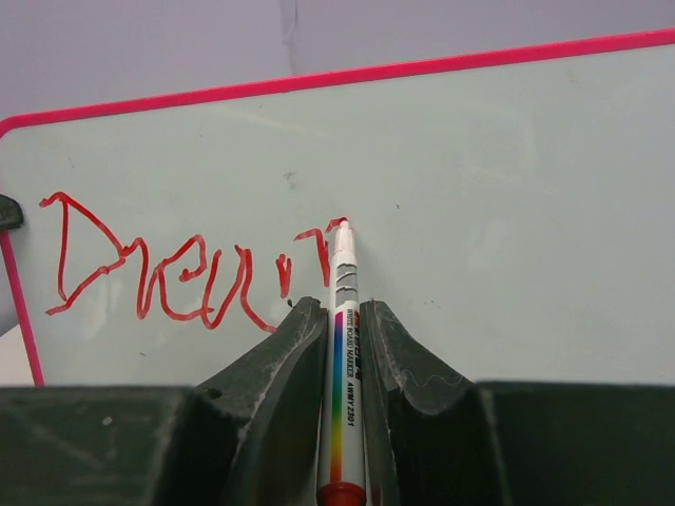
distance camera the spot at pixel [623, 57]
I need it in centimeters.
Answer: The z-distance from the camera to the spot at pixel [623, 57] is 17.6 centimeters.
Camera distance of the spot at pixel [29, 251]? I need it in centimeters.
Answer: The distance between the lens and the spot at pixel [29, 251] is 24.4 centimeters.
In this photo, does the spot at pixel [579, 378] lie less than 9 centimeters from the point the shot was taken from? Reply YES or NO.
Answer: NO
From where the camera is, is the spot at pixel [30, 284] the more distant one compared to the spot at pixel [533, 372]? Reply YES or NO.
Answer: YES
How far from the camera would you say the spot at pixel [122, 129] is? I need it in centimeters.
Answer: The depth of the spot at pixel [122, 129] is 22.2 centimeters.
